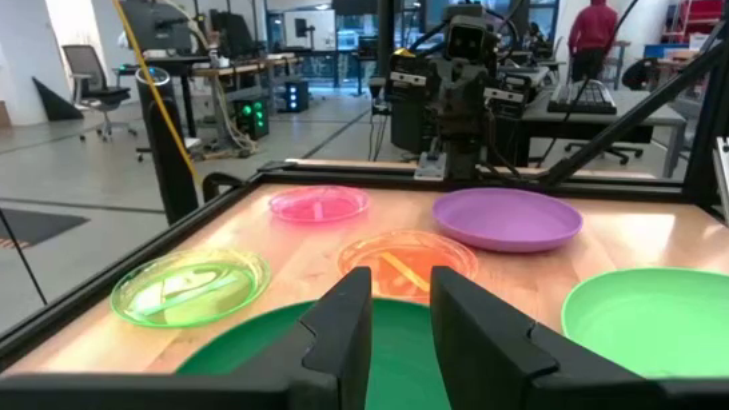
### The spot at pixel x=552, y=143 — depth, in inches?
The camera is 43.6 inches from the spot at pixel x=552, y=143.

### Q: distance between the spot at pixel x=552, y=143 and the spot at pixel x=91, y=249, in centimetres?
269.5 centimetres

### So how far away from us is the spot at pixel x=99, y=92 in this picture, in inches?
Roughly 221.7 inches from the viewpoint.

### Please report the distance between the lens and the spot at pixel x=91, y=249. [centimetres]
About 264.2 centimetres from the camera.

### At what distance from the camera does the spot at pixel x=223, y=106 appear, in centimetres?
487.9 centimetres, roughly.

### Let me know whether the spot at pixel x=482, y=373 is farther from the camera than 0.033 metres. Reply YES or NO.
YES

